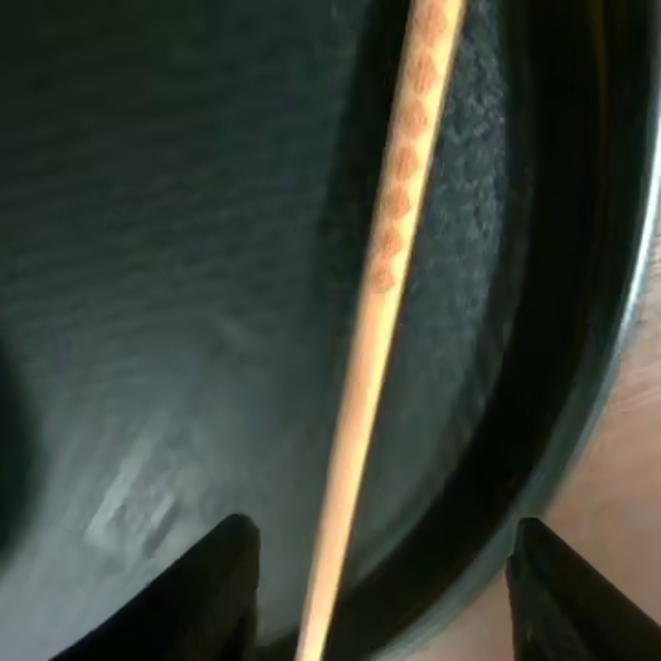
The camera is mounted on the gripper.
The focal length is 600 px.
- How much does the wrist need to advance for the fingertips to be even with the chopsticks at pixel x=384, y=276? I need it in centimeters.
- The chopsticks at pixel x=384, y=276 is 4.7 centimeters ahead.
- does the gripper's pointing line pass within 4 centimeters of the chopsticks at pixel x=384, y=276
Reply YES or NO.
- YES
